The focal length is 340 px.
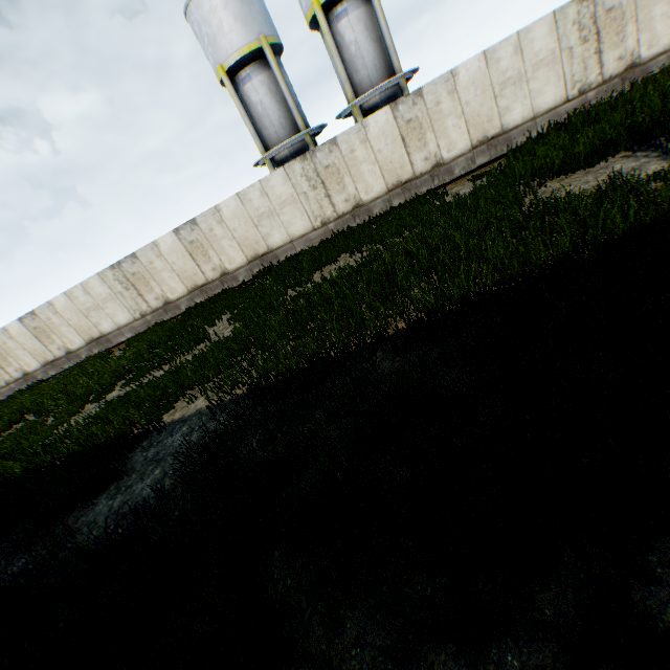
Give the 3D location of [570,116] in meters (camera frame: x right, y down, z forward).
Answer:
(9.11, -8.46, 12.98)

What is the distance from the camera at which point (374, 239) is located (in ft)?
36.8

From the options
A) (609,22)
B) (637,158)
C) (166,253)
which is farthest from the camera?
(166,253)

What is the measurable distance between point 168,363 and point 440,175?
13007 mm

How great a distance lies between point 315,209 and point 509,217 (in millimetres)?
9858

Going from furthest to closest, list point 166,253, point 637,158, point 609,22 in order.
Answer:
point 166,253
point 609,22
point 637,158

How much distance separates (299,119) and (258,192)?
6.91m

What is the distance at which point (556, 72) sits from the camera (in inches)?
492

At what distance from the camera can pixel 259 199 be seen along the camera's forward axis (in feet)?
49.4

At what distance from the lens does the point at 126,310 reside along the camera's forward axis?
59.1 feet

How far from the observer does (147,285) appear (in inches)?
680

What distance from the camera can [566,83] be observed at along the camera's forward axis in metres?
12.6

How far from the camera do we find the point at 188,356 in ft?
34.7

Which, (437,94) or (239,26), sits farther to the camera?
(239,26)

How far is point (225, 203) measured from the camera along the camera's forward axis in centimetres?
1523

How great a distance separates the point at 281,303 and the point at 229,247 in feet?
26.4

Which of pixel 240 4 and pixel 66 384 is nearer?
pixel 66 384

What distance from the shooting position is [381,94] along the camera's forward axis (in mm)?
18141

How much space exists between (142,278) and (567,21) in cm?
2051

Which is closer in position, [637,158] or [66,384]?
[637,158]

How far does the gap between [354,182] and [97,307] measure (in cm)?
1492

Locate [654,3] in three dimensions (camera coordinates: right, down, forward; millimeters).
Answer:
(10986, -11382, 11508)

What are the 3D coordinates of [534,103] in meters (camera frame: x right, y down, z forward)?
(7.71, -8.97, 12.95)
